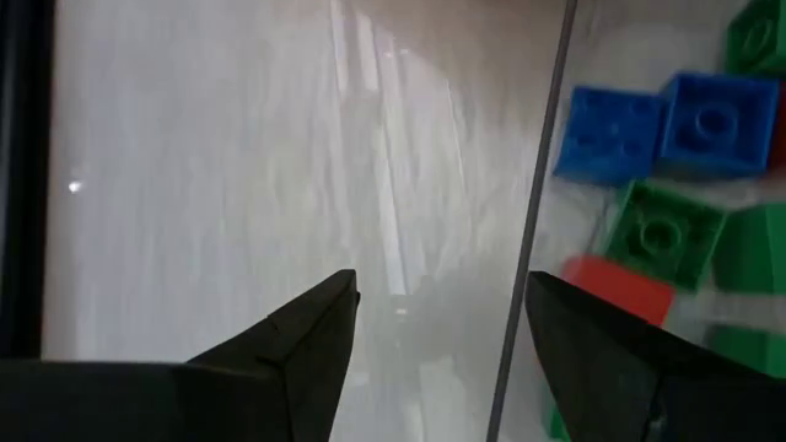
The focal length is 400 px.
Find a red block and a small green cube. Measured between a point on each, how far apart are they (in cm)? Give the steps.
Red block: pixel (626, 289), depth ≈ 14.4 cm
Small green cube: pixel (661, 243), depth ≈ 15.2 cm
Gap across the image ≈ 2.4 cm
Depth gap = 15.2 - 14.4 = 0.8 cm
Total distance = √(gap across the image² + depth gap²) = √(2.4² + 0.8²) = 2.5 cm
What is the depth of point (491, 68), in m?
0.187
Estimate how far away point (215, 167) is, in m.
0.211
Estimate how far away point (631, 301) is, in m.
0.144
